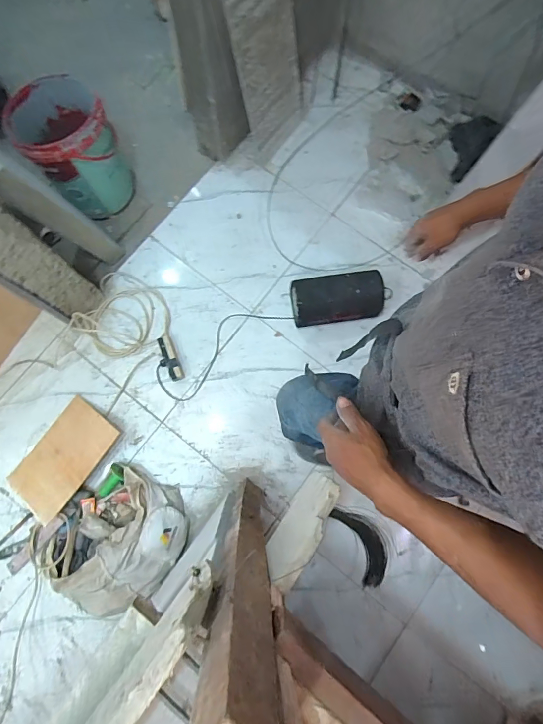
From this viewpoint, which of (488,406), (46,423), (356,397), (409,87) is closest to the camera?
(488,406)

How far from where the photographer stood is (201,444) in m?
1.290

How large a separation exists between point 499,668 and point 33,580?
143.0 centimetres

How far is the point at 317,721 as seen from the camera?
39.3 cm

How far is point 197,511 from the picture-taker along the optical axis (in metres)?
1.251

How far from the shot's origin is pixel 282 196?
1.455 metres

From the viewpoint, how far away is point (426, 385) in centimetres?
34.9

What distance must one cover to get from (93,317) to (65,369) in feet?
0.666

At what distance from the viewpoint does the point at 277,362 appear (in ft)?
4.451

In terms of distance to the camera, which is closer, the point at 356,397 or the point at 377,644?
the point at 356,397

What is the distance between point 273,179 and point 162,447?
3.485 ft

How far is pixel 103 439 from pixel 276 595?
3.041ft

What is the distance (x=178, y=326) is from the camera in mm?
1344

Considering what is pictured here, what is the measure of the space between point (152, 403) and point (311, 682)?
1025 mm

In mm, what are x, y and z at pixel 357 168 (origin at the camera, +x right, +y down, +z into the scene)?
(332, -752, 1500)

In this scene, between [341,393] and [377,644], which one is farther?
[377,644]

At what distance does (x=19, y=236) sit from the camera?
0.901 m

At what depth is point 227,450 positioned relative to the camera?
129.2 centimetres

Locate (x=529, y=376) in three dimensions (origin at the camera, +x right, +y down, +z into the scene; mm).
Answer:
(132, 7, 207)

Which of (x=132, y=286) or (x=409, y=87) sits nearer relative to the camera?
(x=132, y=286)

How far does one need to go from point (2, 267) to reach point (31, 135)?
654 millimetres

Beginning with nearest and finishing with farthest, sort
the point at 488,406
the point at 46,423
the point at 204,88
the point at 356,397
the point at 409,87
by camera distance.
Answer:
the point at 488,406 → the point at 356,397 → the point at 204,88 → the point at 46,423 → the point at 409,87

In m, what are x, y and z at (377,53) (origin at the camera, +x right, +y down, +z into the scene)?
(0.409, -1.199, 1.491)
